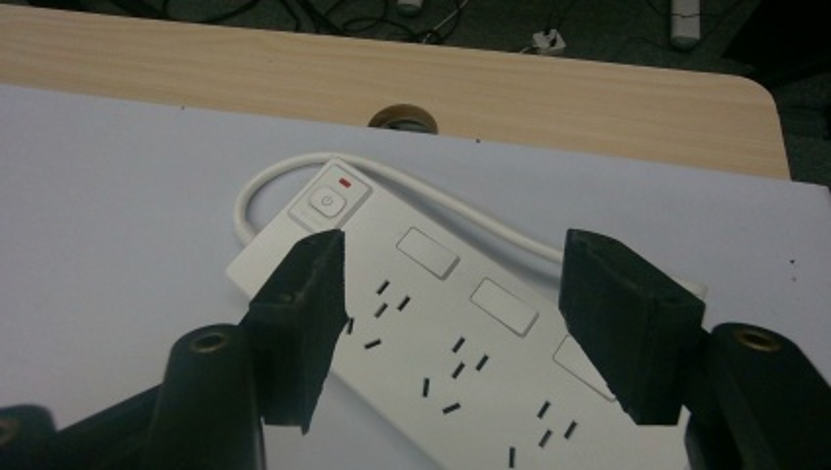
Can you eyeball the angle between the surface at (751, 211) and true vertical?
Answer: 90 deg
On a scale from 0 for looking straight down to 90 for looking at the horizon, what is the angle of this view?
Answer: 23 deg
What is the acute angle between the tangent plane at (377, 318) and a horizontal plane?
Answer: 1 deg
